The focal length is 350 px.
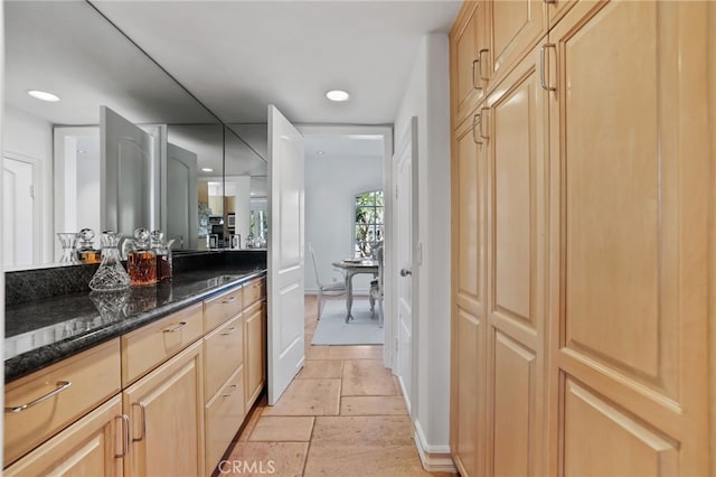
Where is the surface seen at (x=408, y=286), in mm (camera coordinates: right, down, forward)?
(328, 306, 2256)

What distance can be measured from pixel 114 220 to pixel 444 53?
1.78 metres

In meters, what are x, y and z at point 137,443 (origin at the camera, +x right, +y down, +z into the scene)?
(-0.64, 0.59, 1.01)

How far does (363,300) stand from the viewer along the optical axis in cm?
581

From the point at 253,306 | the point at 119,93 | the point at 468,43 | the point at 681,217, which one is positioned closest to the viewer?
the point at 681,217

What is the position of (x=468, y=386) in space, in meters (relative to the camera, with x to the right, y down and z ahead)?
(0.46, 0.62, 1.47)

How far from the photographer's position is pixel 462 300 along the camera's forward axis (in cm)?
155

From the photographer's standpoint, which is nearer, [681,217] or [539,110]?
[681,217]

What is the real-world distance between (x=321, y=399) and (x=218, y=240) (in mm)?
1520

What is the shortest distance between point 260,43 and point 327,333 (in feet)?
9.79

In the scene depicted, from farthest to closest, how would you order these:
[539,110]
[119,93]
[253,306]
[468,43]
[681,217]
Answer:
1. [253,306]
2. [119,93]
3. [468,43]
4. [539,110]
5. [681,217]

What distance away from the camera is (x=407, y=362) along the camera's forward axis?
2.25 meters

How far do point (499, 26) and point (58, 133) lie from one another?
5.54ft

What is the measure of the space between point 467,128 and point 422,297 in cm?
85

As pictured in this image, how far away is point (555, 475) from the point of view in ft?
2.88

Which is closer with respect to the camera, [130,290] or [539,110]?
[539,110]

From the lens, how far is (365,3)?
1.52 metres

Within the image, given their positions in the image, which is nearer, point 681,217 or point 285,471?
point 681,217

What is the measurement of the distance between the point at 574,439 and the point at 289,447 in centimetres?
152

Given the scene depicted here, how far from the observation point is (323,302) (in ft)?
18.4

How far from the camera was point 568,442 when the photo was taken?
0.83 m

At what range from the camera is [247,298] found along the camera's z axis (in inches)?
83.0

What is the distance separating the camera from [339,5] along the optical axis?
1.52 m
